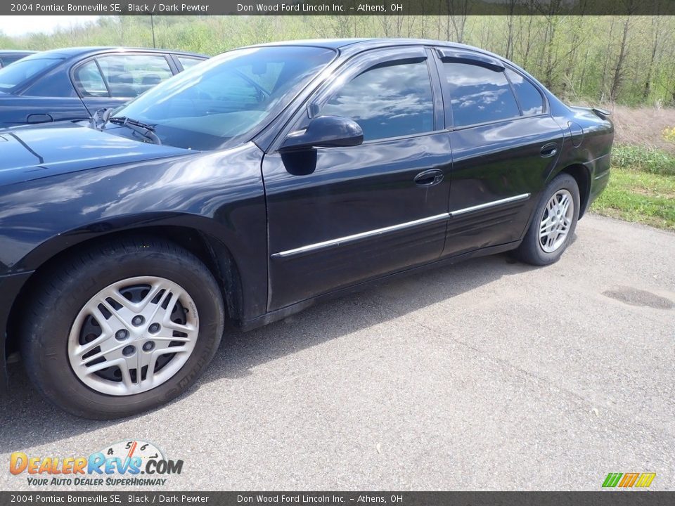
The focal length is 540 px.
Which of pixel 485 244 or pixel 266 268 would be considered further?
pixel 485 244

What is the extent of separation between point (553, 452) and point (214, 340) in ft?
5.11

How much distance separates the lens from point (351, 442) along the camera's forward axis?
2234mm

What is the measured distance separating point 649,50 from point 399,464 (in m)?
24.8

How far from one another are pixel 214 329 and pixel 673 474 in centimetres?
201

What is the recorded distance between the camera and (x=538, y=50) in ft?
69.1

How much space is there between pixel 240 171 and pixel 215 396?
1052 millimetres

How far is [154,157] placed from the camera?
232 cm

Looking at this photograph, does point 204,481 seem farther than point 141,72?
No

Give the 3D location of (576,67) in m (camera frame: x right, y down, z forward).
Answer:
(9.63, -7.50, 21.61)

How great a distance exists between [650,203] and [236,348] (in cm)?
529

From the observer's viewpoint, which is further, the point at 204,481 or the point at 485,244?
the point at 485,244

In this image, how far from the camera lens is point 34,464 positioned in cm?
205

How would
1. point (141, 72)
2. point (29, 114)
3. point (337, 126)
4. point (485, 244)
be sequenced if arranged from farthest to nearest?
point (141, 72), point (29, 114), point (485, 244), point (337, 126)

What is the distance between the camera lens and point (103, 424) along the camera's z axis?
2.29 m

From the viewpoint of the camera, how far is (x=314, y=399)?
250 cm

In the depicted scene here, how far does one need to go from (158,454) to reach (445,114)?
240 centimetres

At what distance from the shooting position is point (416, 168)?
9.87 feet

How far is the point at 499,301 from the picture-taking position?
3.63 metres

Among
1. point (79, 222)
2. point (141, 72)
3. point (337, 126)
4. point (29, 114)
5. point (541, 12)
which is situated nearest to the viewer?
point (79, 222)

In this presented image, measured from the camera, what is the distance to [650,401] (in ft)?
8.48

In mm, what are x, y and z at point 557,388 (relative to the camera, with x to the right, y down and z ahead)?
(1095, 672, 2660)

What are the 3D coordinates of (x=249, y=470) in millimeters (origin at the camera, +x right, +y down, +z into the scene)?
(-337, 839, 2064)
